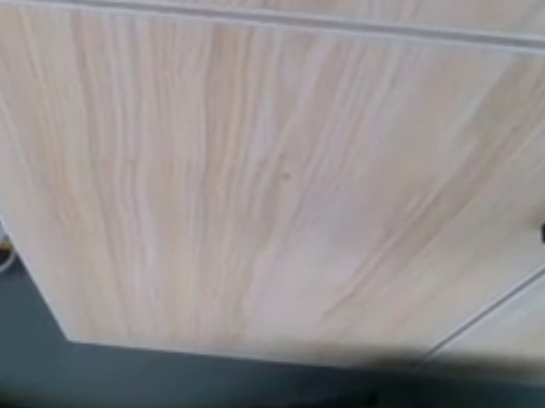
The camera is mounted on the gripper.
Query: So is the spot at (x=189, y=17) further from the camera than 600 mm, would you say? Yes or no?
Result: no
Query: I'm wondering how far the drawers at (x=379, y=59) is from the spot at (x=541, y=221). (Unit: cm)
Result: I get 24.5 cm.
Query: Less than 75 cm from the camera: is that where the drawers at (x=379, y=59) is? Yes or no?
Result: yes
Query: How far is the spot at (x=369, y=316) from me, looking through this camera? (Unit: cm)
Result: That's 80.4 cm.
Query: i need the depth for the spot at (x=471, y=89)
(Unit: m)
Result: It's 0.410 m away.
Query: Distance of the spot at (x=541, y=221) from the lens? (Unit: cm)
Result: About 56.9 cm.
